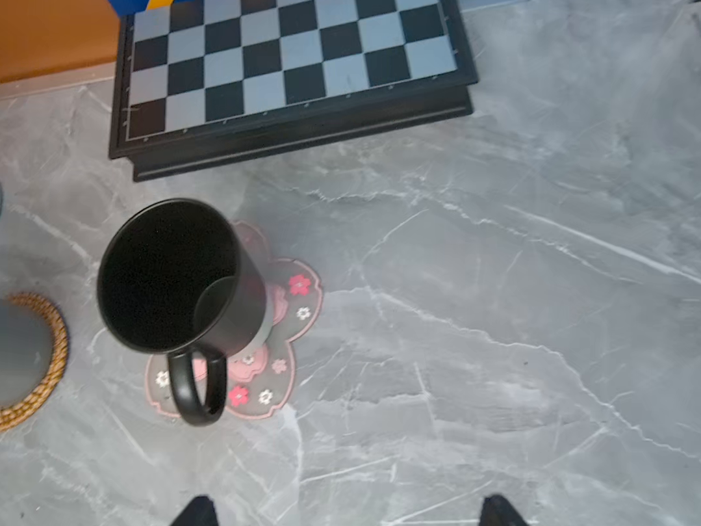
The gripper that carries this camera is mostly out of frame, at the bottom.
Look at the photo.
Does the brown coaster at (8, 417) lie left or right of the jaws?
Left.
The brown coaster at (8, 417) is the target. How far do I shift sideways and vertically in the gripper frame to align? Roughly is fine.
26 cm left, 17 cm down.
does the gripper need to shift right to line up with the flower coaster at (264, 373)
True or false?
False.
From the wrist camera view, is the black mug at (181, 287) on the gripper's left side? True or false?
True.
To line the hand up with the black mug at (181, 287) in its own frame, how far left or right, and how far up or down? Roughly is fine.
12 cm left, 7 cm down.
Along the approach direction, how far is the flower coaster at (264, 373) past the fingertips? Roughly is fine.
Approximately 20 cm.
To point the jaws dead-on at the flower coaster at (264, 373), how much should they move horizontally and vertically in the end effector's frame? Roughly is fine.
6 cm left, 13 cm down.
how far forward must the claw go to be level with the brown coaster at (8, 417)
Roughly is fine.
Approximately 20 cm.
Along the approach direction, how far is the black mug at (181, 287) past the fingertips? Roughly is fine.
Approximately 23 cm.
